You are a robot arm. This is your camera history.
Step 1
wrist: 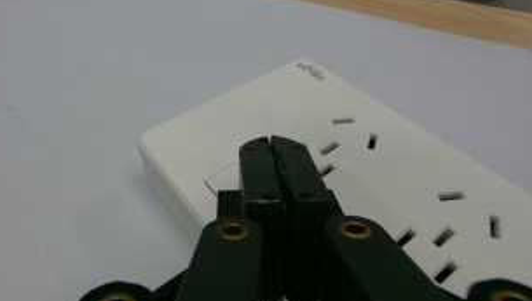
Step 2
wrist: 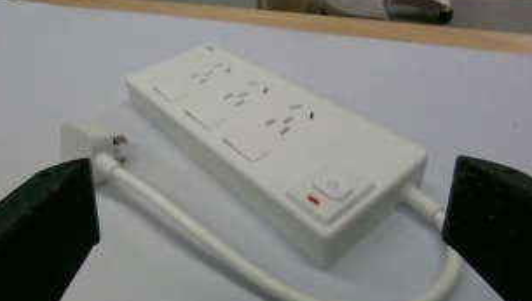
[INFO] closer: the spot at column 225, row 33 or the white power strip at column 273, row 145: the white power strip at column 273, row 145
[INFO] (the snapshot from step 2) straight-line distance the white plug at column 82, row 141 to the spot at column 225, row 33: 23.7 cm
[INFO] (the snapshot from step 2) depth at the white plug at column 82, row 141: 22.2 cm
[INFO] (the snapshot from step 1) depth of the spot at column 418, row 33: 23.7 cm
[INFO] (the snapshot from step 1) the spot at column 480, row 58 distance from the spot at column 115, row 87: 20.1 cm
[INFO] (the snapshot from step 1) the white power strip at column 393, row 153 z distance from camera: 13.2 cm
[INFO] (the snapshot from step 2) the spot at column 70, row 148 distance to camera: 23.2 cm
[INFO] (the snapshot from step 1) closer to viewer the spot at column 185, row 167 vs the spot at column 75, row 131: the spot at column 185, row 167
